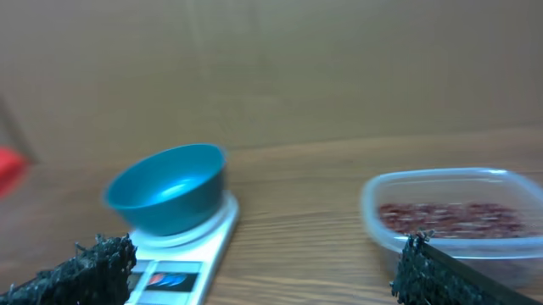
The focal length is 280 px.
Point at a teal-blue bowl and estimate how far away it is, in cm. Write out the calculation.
Position in the image: (180, 203)
Endpoints: (119, 213), (225, 170)
Span in pixels = √((225 - 119)² + (213 - 170)²) = 114 px
Real span ≈ 13.5 cm
Distance = focal length × real span / span in pixels = 280 × 13.5 / 114 = 33.2 cm
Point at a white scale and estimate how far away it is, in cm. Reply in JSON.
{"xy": [170, 280], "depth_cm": 31.6}
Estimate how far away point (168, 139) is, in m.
0.719
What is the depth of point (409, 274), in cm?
9.0
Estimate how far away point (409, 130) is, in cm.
56.6
